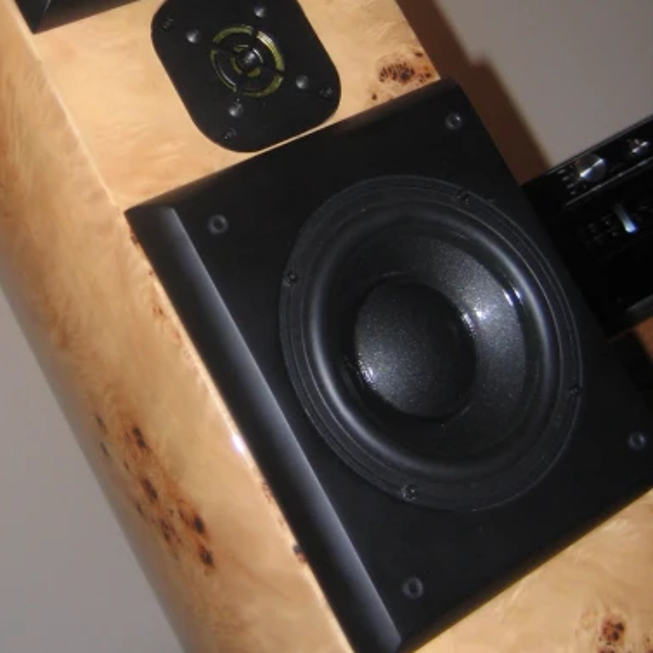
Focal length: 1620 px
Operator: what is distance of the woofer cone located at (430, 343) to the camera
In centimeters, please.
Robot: 81.7 cm.
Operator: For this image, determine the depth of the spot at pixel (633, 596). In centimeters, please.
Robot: 84.0 cm.
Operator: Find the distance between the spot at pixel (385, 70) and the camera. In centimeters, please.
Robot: 90.0 cm.
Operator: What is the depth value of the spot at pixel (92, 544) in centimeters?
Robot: 119.2 cm.
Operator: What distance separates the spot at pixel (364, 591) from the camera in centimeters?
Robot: 76.6 cm.
